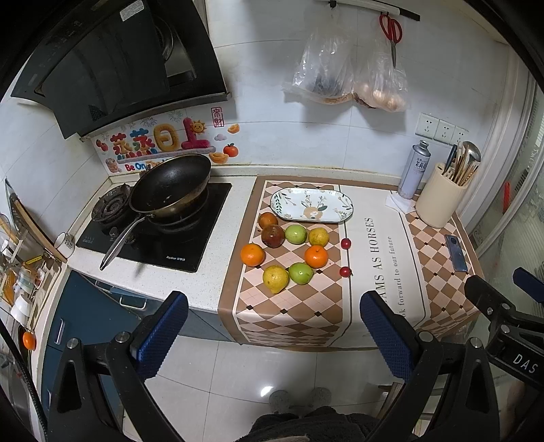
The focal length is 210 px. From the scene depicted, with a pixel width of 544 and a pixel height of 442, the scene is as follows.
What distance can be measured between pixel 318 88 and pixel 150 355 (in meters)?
0.602

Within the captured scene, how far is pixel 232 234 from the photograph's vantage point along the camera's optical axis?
25.28 inches

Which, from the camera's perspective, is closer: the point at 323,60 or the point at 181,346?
the point at 323,60

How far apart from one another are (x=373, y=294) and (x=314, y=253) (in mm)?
434

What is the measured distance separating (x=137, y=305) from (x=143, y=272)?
14.2 centimetres

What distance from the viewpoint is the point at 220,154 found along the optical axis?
790 mm

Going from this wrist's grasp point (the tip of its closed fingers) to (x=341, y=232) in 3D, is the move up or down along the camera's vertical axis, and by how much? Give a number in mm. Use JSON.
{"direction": "up", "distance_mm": 30}

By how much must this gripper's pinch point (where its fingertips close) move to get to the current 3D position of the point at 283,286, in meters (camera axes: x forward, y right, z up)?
(0.361, 0.024, -0.097)

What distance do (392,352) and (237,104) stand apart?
75.7cm

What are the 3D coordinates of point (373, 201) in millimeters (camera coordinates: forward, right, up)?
(715, 375, 113)

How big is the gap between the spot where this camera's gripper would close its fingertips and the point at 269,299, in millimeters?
392

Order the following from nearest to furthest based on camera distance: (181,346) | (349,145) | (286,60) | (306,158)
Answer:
(286,60), (349,145), (306,158), (181,346)

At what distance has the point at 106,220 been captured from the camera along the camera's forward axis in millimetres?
689

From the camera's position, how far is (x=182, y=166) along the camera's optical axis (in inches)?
28.35

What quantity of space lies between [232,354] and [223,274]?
2.639ft

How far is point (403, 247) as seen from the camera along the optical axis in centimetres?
57.2

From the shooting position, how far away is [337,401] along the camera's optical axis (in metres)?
0.838

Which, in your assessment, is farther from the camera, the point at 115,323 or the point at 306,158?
the point at 115,323

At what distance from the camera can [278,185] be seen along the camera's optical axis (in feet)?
2.590

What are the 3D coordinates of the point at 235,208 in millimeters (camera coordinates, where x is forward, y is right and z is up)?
(716, -132, 78)

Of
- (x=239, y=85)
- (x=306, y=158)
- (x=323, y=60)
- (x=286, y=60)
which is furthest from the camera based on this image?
(x=306, y=158)

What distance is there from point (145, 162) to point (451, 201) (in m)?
1.288

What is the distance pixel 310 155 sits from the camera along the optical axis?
0.753 metres

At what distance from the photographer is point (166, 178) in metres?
0.716

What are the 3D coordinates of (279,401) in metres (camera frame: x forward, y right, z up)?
(0.825, 0.033, -0.888)

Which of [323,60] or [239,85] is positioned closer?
[323,60]

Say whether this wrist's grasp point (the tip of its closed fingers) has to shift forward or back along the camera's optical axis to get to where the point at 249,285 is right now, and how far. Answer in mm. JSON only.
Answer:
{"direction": "forward", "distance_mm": 395}
